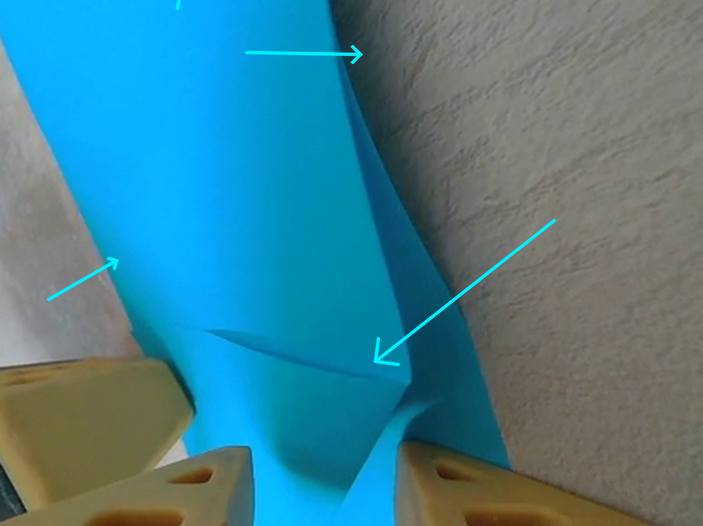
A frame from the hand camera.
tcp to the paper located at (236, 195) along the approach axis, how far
0.7 inches forward.
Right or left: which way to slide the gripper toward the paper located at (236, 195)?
That's left.
